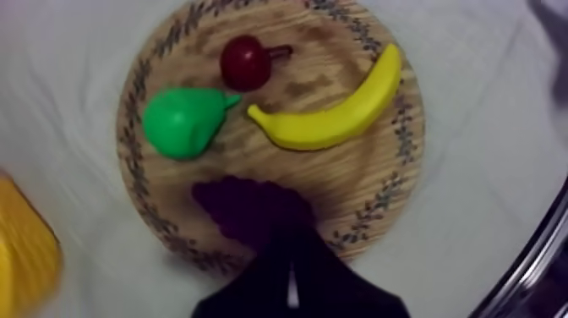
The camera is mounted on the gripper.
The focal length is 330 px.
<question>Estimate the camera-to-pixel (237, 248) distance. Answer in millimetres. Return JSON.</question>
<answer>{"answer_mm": 323}</answer>
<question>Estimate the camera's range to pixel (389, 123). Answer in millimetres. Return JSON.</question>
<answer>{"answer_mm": 310}</answer>
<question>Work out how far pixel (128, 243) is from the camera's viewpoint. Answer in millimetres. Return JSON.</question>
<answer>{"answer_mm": 342}</answer>
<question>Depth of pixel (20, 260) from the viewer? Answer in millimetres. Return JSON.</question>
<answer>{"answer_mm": 255}</answer>
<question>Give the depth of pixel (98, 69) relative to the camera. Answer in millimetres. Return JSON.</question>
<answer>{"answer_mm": 347}</answer>
